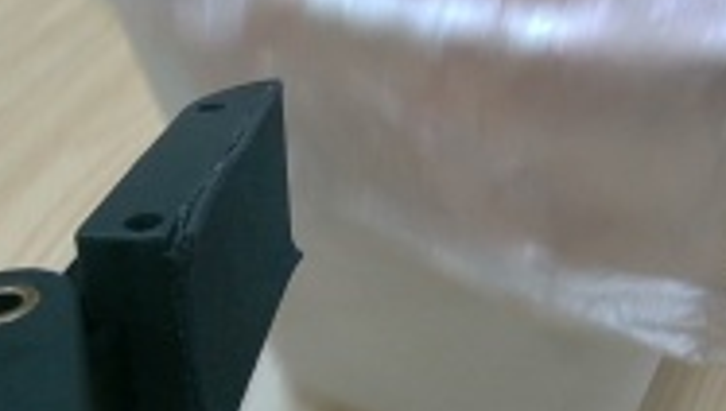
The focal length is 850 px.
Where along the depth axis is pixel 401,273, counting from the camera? It's roughly 172 millimeters from the lens.
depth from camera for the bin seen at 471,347 I'd say 186 millimeters.
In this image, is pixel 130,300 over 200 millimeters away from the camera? No.
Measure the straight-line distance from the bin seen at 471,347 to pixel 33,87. It comes to 219 millimeters.
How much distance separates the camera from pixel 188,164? I'd say 88 millimeters.
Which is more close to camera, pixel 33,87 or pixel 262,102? It's pixel 262,102.
